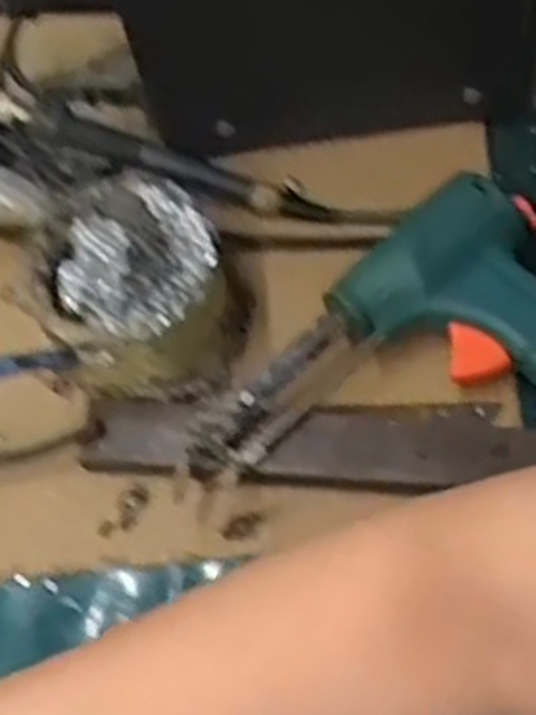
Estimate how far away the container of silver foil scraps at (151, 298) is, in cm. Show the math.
Endpoints: (137, 173), (137, 396)
True size ≈ 9.7 cm
Size in pixels = 396 − 173 = 223 px
Focal length ≈ 1150 px
Depth = focal length × true size ÷ size in pixels = 1150 × 9.7 ÷ 223 = 50.0 cm
